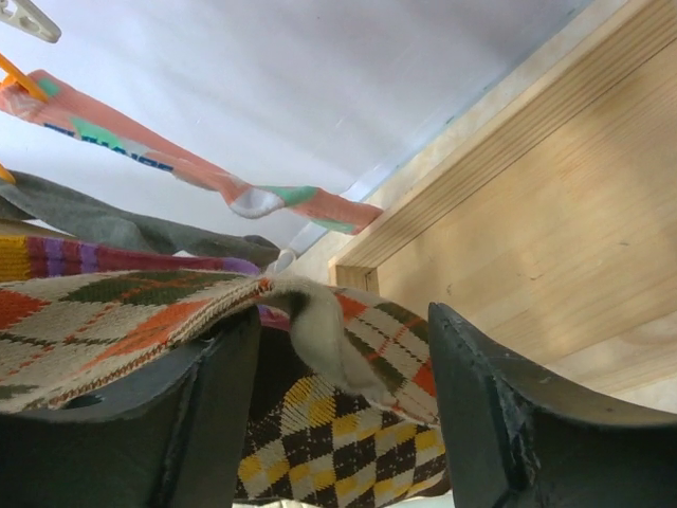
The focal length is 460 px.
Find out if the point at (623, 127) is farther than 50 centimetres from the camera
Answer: Nope.
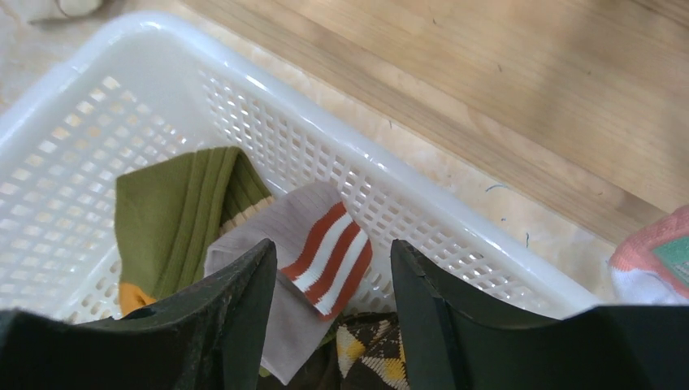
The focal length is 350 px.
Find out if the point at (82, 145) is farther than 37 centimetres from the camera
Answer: Nope.
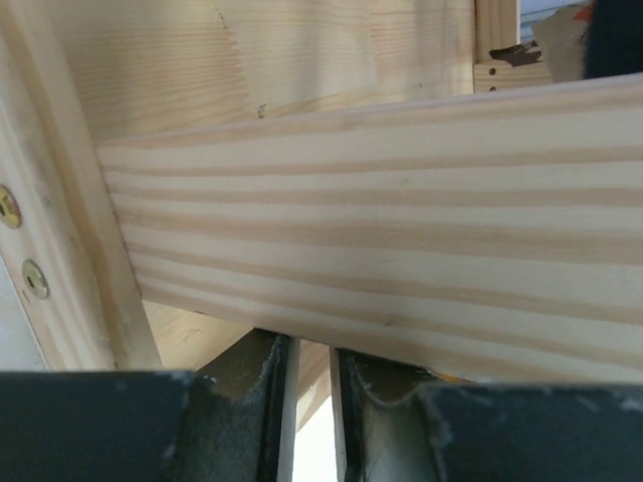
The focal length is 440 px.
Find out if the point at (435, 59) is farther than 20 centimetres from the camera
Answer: Yep.
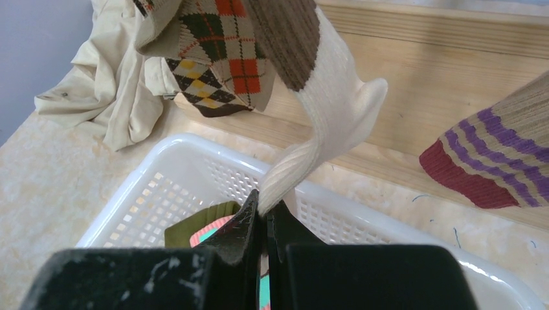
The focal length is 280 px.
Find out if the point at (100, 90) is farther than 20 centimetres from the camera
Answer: Yep.
